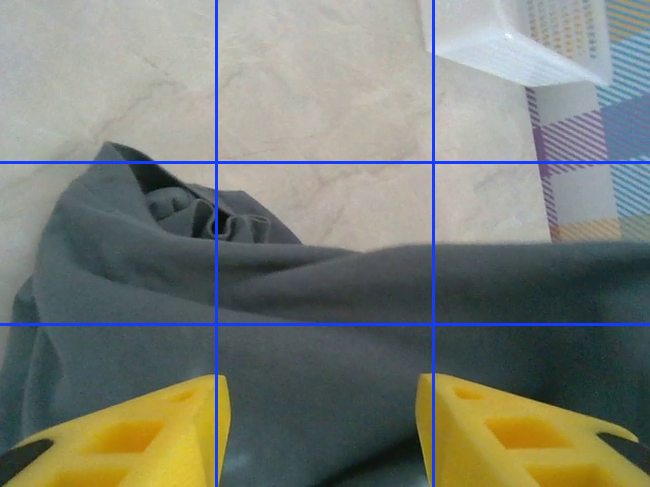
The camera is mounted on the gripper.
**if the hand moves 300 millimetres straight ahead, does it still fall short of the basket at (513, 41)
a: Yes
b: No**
a

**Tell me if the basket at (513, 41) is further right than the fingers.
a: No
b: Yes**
b

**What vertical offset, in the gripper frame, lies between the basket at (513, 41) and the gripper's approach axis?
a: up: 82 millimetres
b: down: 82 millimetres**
a

